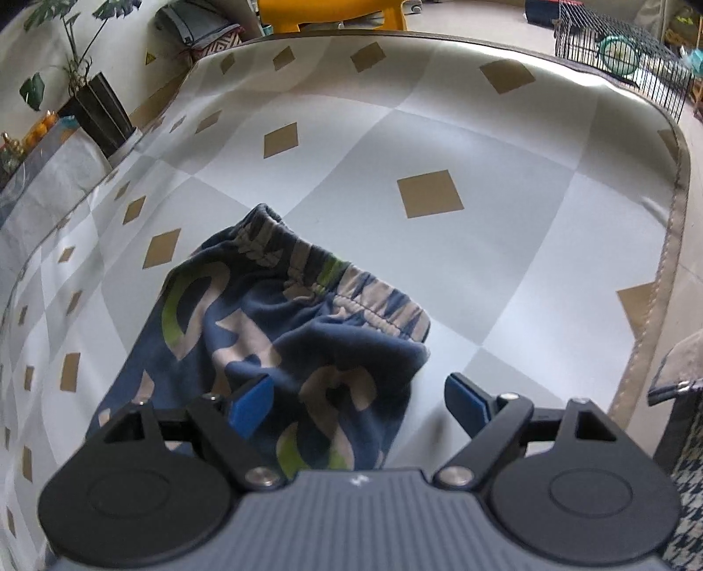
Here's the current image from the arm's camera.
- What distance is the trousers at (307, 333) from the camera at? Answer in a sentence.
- I'd say 15.5 centimetres.
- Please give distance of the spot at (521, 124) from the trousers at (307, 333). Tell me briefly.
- About 25.2 centimetres.
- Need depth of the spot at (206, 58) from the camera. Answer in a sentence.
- That's 55.3 centimetres.
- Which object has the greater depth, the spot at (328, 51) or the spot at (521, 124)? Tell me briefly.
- Farther: the spot at (328, 51)
